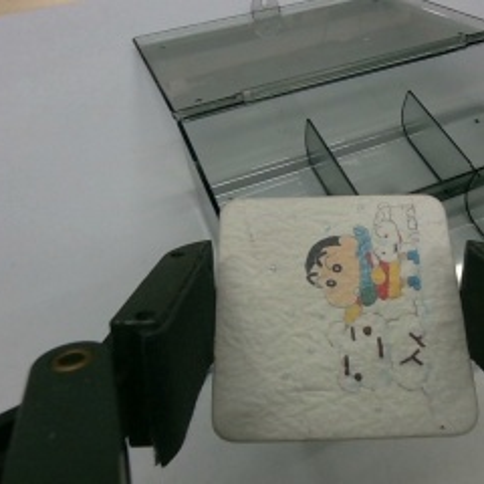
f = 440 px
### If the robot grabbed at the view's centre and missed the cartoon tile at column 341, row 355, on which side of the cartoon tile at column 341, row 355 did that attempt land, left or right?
left

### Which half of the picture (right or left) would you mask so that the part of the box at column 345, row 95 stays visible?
left

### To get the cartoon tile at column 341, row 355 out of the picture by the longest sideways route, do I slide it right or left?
left

